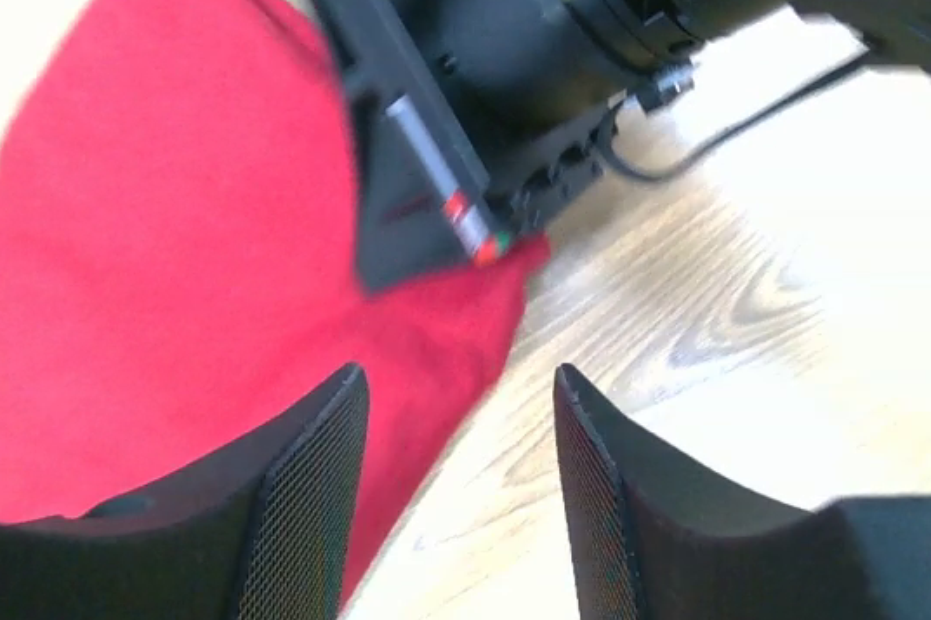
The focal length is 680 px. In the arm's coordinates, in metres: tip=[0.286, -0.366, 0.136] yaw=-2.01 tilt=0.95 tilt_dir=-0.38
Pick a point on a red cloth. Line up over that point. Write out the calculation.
Red cloth: at (143, 290)
Spot straight below the gripper: (491, 365)
Offset right in the picture ≈ -0.146 m
Offset up in the picture ≈ 0.030 m
Picture right, in the arm's axes = (cos(yaw), sin(yaw)) = (cos(-2.01), sin(-2.01)) = (-0.425, -0.905)
Picture up, in the arm's axes = (-sin(yaw), cos(yaw)) = (0.905, -0.425)
Move = offset right × picture right + offset up × picture up = -0.146 × (-0.425, -0.905) + 0.030 × (0.905, -0.425) = (0.089, 0.119) m
New position = tip + move = (0.286, -0.366) + (0.089, 0.119) = (0.375, -0.247) m
Distance to move = √(0.089² + 0.119²) = 0.149 m
Lined up already (within 0.02 m)? 0.149 ≥ 0.02, so no
